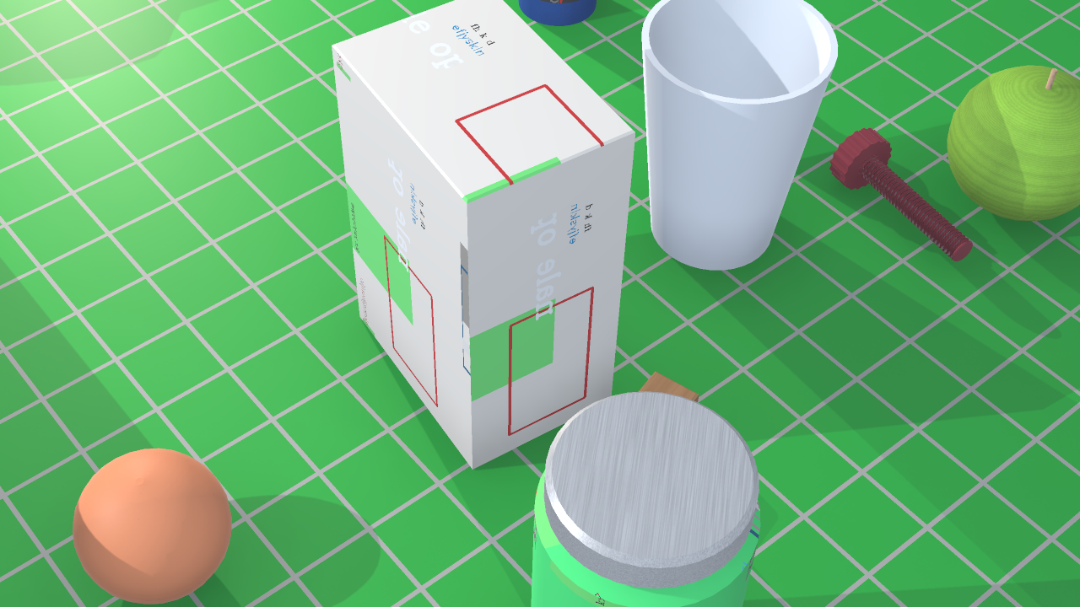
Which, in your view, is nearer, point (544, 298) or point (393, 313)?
point (544, 298)

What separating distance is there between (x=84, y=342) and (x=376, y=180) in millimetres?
170

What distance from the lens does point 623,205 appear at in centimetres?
54.4

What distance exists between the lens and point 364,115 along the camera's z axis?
547 mm

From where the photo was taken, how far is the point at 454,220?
510mm

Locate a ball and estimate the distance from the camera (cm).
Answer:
(152, 526), 52.6 cm

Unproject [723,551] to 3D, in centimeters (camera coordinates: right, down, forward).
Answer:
(5.2, 7.1, 42.7)

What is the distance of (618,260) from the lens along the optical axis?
1.856ft

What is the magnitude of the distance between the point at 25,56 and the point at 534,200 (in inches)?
15.05

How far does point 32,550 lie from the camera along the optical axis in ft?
1.90

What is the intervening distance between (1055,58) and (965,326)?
0.21m

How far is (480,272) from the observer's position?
52.3cm

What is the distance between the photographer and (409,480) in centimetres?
60.3

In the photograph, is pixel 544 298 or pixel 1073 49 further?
pixel 1073 49

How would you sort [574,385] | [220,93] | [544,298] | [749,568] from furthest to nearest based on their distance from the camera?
[220,93] → [574,385] → [544,298] → [749,568]

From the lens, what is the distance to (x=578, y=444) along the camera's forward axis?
1.466 feet

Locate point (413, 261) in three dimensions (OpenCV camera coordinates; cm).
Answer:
(-4.7, -1.6, 56.5)

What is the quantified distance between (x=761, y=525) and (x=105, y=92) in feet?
1.31

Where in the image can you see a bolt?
[872,169]
